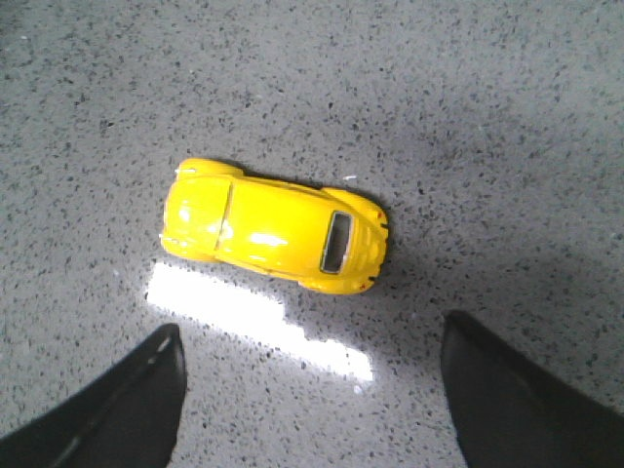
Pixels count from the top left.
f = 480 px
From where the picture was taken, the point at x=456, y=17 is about 230 mm away.
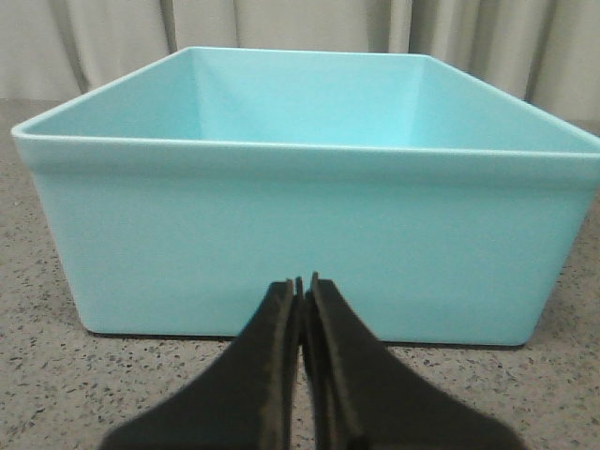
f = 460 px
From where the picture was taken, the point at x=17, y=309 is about 244 mm away.
